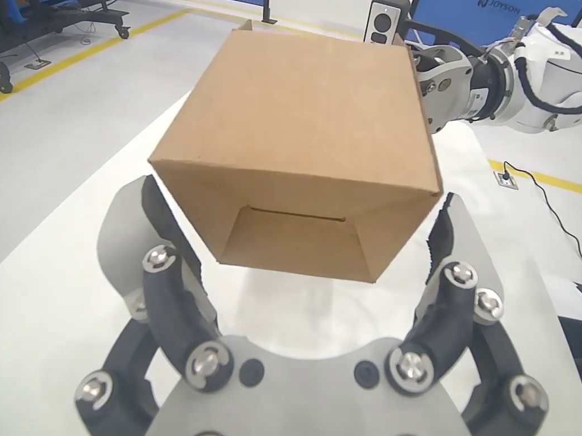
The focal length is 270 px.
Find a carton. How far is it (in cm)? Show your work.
Pixel: (304, 124)
Edges: (163, 135), (439, 170)
Apparent size = √((439 - 163)² + (170 - 135)²) = 278 px
Real size ≈ 8.2 cm
Distance = focal length · real size / apparent size = 270 · 8.2 / 278 = 8.0 cm
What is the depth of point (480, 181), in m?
0.474
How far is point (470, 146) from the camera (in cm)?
55.7
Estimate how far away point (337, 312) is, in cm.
26.3
